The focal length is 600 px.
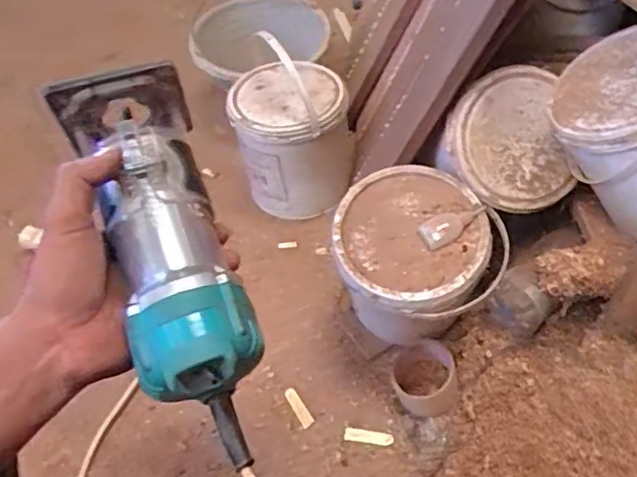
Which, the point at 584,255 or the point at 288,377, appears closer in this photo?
the point at 584,255

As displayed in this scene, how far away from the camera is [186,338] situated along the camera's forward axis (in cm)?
35.8

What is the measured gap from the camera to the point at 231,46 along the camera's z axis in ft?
4.17

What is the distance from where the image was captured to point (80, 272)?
38.0 centimetres

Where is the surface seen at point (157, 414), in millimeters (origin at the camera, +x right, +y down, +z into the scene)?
(-206, 230, 842)

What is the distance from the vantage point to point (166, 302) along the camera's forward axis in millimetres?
367

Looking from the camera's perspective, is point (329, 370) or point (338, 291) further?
point (338, 291)

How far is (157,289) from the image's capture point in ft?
1.23

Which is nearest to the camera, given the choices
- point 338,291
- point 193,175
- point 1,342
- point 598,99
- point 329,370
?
point 1,342

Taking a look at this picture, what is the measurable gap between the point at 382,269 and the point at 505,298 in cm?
18.4

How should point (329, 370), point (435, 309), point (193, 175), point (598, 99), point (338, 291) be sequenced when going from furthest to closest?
point (338, 291), point (329, 370), point (435, 309), point (598, 99), point (193, 175)

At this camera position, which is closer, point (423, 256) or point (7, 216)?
point (423, 256)

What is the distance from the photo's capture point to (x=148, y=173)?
0.41 metres

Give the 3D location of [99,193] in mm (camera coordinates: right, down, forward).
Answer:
(-135, -29, 404)

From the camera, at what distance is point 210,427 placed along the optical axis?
82.5 cm

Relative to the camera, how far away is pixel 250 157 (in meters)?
0.96

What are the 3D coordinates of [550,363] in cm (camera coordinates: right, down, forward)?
(30.0, 16.3, 75.0)

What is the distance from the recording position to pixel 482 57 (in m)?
0.70

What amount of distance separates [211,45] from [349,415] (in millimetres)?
817

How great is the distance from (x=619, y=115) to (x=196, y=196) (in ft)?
1.41

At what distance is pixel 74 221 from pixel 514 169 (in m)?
0.53

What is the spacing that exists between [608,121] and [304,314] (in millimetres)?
532

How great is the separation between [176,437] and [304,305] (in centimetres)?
25.2
